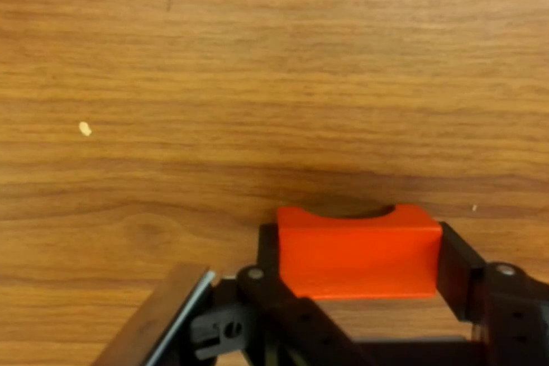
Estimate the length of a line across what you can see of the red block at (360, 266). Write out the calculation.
Real span ~ 3.1 cm
Endpoints: (359, 218), (361, 299)
Span in the image = sqrt((361 - 359)**2 + (299 - 218)**2) = 81 px
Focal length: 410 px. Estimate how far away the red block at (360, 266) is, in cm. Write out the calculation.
Distance from the camera = focal length * real span / span in the image = 410 * 3.1 / 81 = 15.7 cm
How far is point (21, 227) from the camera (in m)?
0.181
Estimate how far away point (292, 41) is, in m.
0.161
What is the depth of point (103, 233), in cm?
18.3
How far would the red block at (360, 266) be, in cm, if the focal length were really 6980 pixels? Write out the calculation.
Distance from the camera = focal length * real span / span in the image = 6980 * 3.1 / 81 = 267.1 cm
